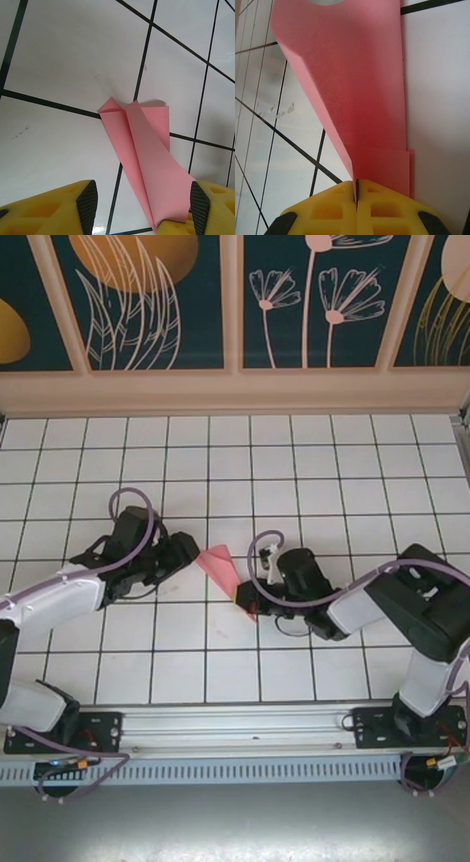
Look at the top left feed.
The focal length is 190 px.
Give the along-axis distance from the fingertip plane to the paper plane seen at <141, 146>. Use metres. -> 0.077 m.
